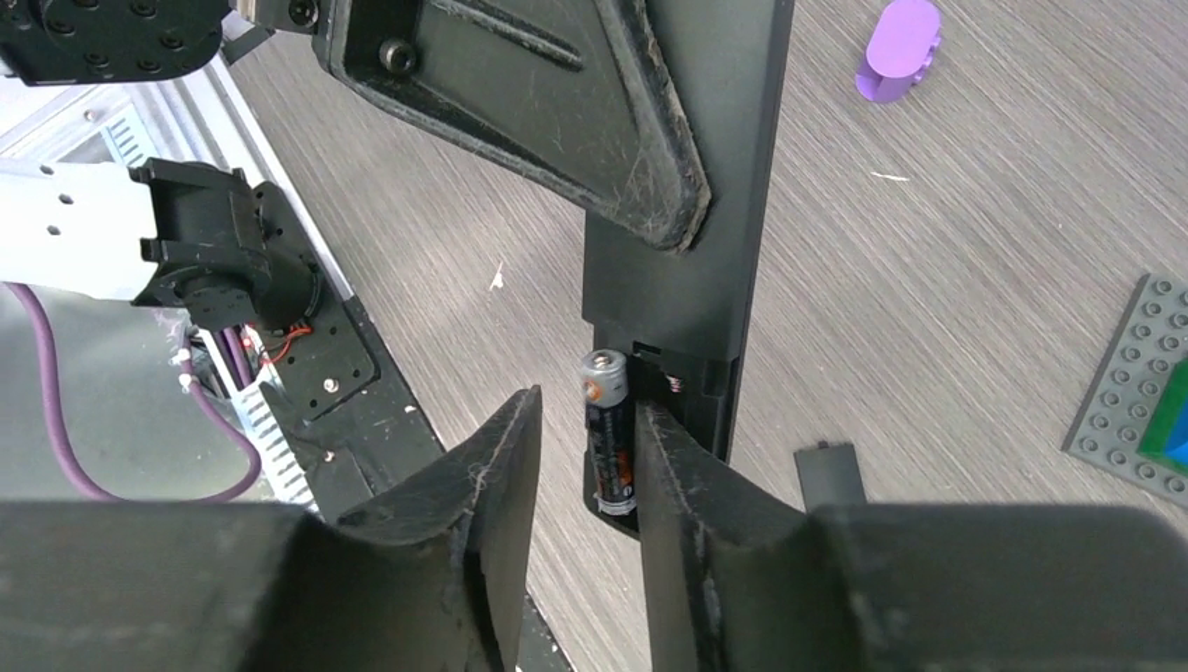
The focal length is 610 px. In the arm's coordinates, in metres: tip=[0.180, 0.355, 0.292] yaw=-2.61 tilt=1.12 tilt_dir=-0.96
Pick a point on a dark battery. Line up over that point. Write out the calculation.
Dark battery: at (610, 434)
Where the gripper would land: (585, 406)
Error right in the picture ~ 0.008 m
Error up in the picture ~ -0.007 m
Picture right, in the arm's axes = (cos(yaw), sin(yaw)) = (cos(-2.61), sin(-2.61)) = (-0.862, -0.507)
Picture up, in the arm's axes = (-sin(yaw), cos(yaw)) = (0.507, -0.862)
Move = error right * picture right + error up * picture up = 0.008 * (-0.862, -0.507) + (-0.007) * (0.507, -0.862) = (-0.010, 0.002) m
Target = tip + move = (0.180, 0.355) + (-0.010, 0.002) = (0.170, 0.357) m
Length of the move = sqrt((-0.010)**2 + 0.002**2) = 0.010 m
Lined up to begin with (within 0.02 m)? 0.010 < 0.02, so yes
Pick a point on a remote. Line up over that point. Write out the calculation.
Remote: at (703, 287)
Where the gripper would land: (585, 406)
Error right in the picture ~ 0.030 m
Error up in the picture ~ 0.019 m
Picture right, in the arm's axes = (cos(yaw), sin(yaw)) = (cos(-2.61), sin(-2.61)) = (-0.862, -0.507)
Picture up, in the arm's axes = (-sin(yaw), cos(yaw)) = (0.507, -0.862)
Move = error right * picture right + error up * picture up = 0.030 * (-0.862, -0.507) + 0.019 * (0.507, -0.862) = (-0.016, -0.032) m
Target = tip + move = (0.180, 0.355) + (-0.016, -0.032) = (0.164, 0.323) m
Length of the move = sqrt((-0.016)**2 + (-0.032)**2) = 0.036 m
Lined up to begin with (within 0.02 m)? 0.036 >= 0.02, so no
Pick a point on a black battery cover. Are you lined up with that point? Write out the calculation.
Black battery cover: at (830, 469)
Where the gripper would land: (585, 406)
Error right in the picture ~ 0.110 m
Error up in the picture ~ -0.010 m
Picture right, in the arm's axes = (cos(yaw), sin(yaw)) = (cos(-2.61), sin(-2.61)) = (-0.862, -0.507)
Picture up, in the arm's axes = (-sin(yaw), cos(yaw)) = (0.507, -0.862)
Move = error right * picture right + error up * picture up = 0.110 * (-0.862, -0.507) + (-0.010) * (0.507, -0.862) = (-0.100, -0.047) m
Target = tip + move = (0.180, 0.355) + (-0.100, -0.047) = (0.080, 0.308) m
Length of the move = sqrt((-0.100)**2 + (-0.047)**2) = 0.110 m
Lined up (within 0.02 m)? 0.110 >= 0.02, so no
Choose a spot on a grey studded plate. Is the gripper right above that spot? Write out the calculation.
Grey studded plate: at (1138, 392)
Where the gripper would land: (585, 406)
Error right in the picture ~ 0.294 m
Error up in the picture ~ 0.036 m
Picture right, in the arm's axes = (cos(yaw), sin(yaw)) = (cos(-2.61), sin(-2.61)) = (-0.862, -0.507)
Picture up, in the arm's axes = (-sin(yaw), cos(yaw)) = (0.507, -0.862)
Move = error right * picture right + error up * picture up = 0.294 * (-0.862, -0.507) + 0.036 * (0.507, -0.862) = (-0.235, -0.180) m
Target = tip + move = (0.180, 0.355) + (-0.235, -0.180) = (-0.055, 0.175) m
Length of the move = sqrt((-0.235)**2 + (-0.180)**2) = 0.296 m
Lined up (within 0.02 m)? 0.296 >= 0.02, so no
